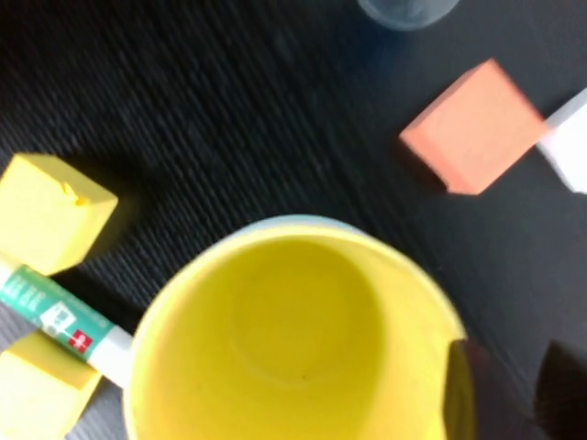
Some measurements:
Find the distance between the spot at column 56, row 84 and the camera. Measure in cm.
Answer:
26.0 centimeters
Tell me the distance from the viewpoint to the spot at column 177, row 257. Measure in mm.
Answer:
270 millimeters
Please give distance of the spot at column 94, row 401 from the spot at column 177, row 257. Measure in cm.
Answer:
8.4 centimeters
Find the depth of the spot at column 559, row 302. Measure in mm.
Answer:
273 millimeters
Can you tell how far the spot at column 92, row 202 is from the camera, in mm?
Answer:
233 millimeters
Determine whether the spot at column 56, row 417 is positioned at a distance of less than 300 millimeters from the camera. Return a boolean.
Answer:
True
